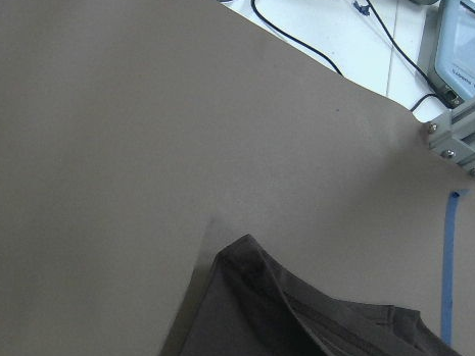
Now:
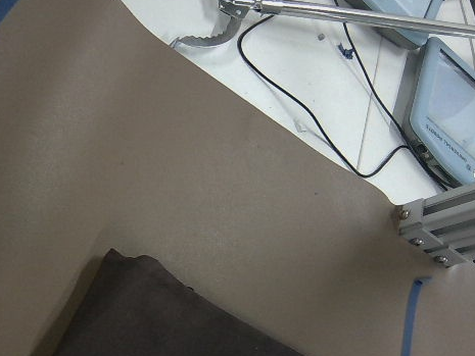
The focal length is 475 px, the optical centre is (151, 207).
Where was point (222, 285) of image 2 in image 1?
[247, 187]
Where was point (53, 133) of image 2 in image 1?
[73, 48]
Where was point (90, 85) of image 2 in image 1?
[105, 9]
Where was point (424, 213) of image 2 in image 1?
[452, 122]
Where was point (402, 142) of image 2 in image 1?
[430, 90]
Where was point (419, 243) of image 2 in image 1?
[451, 154]
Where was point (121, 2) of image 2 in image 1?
out of view
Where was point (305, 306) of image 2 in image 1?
[336, 211]
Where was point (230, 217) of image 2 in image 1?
[251, 128]
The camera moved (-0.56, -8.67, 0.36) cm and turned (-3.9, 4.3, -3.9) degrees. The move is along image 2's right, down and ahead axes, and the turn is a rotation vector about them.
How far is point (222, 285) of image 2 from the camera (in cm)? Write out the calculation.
Match in image 1: (247, 187)
Lens distortion: small
Without the rotation = (247, 187) rotated by (3.9, -4.3, 3.9) degrees = (213, 160)
Disparity in y = 160 - 285 = -125 px
Pixels from centre = 160 - 207 = -47 px
Depth = (focal length * move down - pixels from centre * move ahead) / disparity = (475 * (-8.67) - (-47) * 0.36) / (-125) = (-4118.25 - (-16.92)) / (-125) = -4101.33 / (-125) = 32.8 cm
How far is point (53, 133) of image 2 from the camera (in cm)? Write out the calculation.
Match in image 1: (73, 48)
Lens distortion: small
Without the rotation = (73, 48) rotated by (3.9, -4.3, 3.9) degrees = (46, 2)
Disparity in y = 2 - 133 = -131 px
Pixels from centre = 2 - 207 = -205 px
Depth = (focal length * move down - pixels from centre * move ahead) / disparity = (475 * (-8.67) - (-205) * 0.36) / (-131) = (-4118.25 - (-73.8)) / (-131) = -4044.45 / (-131) = 30.9 cm
